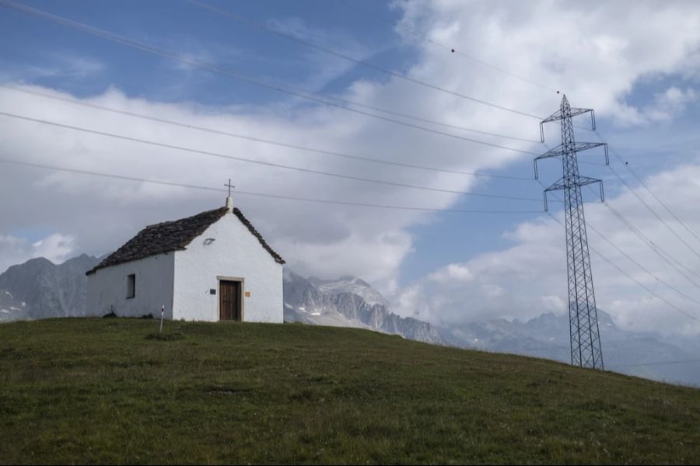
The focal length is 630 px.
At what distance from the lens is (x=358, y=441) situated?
42.7ft

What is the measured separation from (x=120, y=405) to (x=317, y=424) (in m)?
5.32

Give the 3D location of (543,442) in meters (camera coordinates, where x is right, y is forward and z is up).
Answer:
(3.97, 12.98, -4.30)

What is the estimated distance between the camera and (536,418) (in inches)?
608

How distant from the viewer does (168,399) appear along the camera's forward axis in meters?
16.8

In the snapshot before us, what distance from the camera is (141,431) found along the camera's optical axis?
13938 mm

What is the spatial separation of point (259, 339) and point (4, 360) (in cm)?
1208

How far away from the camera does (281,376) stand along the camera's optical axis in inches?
803

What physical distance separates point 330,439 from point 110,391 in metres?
7.63

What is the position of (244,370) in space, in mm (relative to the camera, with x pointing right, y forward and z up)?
(-3629, 21781, -4727)

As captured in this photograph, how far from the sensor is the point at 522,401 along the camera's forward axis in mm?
17953

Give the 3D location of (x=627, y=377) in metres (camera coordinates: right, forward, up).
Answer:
(13.90, 31.72, -7.24)

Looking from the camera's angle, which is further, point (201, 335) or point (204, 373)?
point (201, 335)

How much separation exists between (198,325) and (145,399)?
18.7 m

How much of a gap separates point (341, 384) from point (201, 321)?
67.8 feet

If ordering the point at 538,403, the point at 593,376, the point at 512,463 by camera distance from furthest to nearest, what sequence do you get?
the point at 593,376 > the point at 538,403 > the point at 512,463

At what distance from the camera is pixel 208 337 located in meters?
31.7

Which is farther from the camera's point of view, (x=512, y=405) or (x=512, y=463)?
(x=512, y=405)

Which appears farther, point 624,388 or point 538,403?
point 624,388

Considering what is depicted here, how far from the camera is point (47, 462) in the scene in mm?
12141

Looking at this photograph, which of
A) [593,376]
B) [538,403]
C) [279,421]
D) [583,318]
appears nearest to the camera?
[279,421]

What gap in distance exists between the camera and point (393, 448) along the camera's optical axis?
12.6 metres

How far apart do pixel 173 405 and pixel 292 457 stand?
518cm
